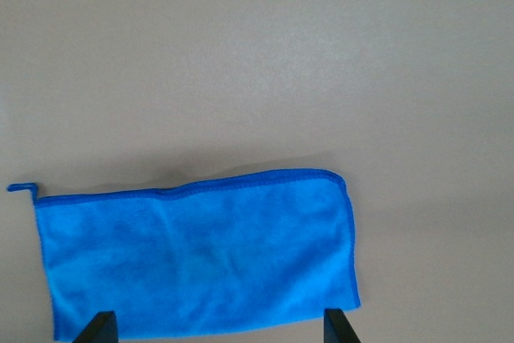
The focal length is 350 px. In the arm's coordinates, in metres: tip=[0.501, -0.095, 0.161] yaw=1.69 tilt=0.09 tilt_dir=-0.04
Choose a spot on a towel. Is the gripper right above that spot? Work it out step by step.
Towel: pixel (201, 251)
Going straight down, the gripper lands at: (232, 219)
Error right in the picture ≈ -0.030 m
Error up in the picture ≈ -0.030 m
Picture right, in the arm's axes = (cos(yaw), sin(yaw)) = (cos(1.69), sin(1.69)) = (-0.119, 0.993)
Picture up, in the arm's axes = (-sin(yaw), cos(yaw)) = (-0.993, -0.119)
Move = error right · picture right + error up · picture up = -0.030 · (-0.119, 0.993) + (-0.030) · (-0.993, -0.119) = (0.033, -0.026) m
New position = tip + move = (0.501, -0.095) + (0.033, -0.026) = (0.534, -0.121) m
Length of the move = √(0.033² + (-0.026)²) = 0.042 m
Lined up (within 0.02 m)? 0.042 ≥ 0.02, so no
